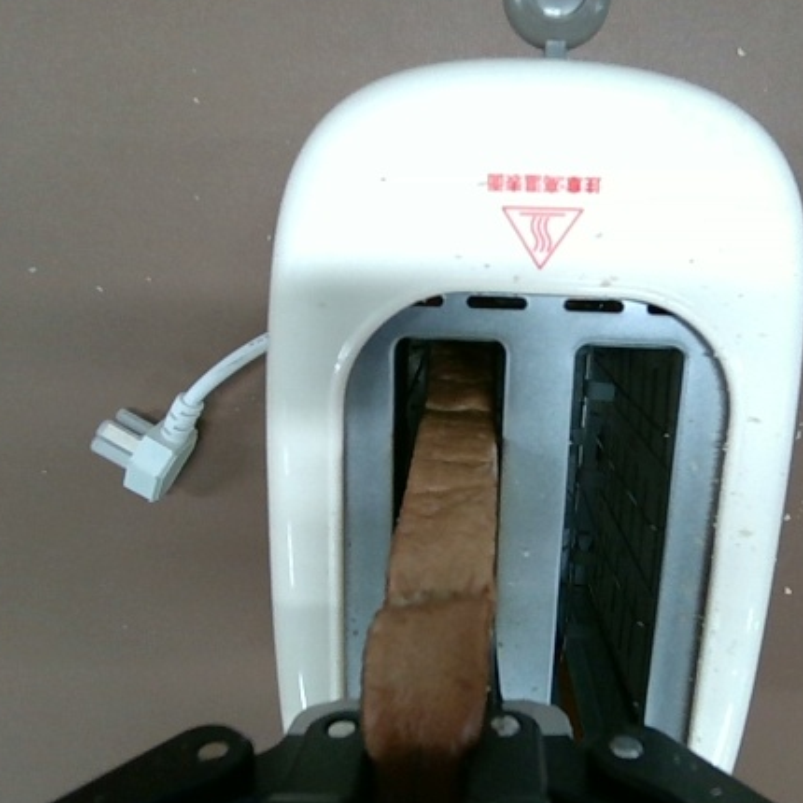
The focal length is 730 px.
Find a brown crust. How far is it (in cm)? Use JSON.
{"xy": [439, 577], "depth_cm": 12.0}
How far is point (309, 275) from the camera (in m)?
0.156
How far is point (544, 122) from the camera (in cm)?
15.1
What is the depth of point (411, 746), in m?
0.110
